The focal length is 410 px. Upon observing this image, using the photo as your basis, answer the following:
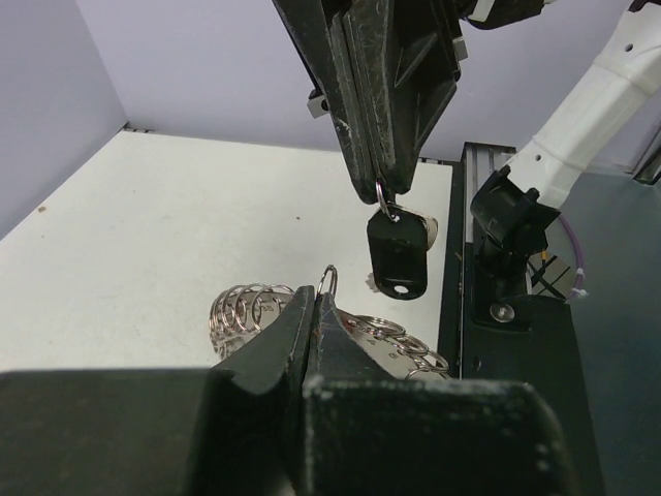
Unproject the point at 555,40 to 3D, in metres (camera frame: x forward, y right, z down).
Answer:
(0.611, 0.345, -0.322)

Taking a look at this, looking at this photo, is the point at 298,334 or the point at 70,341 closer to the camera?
the point at 298,334

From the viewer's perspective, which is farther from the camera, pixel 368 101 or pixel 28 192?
pixel 28 192

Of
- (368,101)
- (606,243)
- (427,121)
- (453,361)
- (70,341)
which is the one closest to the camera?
(368,101)

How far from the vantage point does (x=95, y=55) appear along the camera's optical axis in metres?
0.80

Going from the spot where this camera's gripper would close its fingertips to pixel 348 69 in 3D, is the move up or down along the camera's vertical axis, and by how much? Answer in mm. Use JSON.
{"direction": "up", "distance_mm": 78}

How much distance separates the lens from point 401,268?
0.519 ft

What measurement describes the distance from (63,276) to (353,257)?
0.43 metres

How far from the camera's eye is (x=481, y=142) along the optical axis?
755mm

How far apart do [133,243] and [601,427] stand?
660 millimetres

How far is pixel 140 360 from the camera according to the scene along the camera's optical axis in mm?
496

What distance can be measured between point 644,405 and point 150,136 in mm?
927

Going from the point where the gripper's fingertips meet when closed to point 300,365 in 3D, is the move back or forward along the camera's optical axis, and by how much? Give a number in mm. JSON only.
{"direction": "back", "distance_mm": 66}

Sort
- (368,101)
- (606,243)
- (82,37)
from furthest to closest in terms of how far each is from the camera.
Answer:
(82,37) > (606,243) > (368,101)

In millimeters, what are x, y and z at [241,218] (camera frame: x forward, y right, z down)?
(666, -143, -56)

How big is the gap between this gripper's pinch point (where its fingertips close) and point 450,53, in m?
0.12

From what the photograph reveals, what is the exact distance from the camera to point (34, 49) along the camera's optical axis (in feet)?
2.23

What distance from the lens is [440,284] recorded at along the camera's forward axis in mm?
558

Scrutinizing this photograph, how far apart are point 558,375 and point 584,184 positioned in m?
0.39

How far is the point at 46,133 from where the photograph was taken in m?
0.72

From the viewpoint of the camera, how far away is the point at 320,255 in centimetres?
60.3

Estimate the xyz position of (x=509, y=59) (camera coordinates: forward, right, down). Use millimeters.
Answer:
(644, 291, -309)

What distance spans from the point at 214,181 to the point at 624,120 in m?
0.61

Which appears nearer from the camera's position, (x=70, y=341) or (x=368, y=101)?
(x=368, y=101)

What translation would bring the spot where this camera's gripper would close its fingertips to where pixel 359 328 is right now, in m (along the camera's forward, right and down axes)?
(0.024, 0.018, 0.015)

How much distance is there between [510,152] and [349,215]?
34.6cm

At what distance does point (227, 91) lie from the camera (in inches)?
31.79
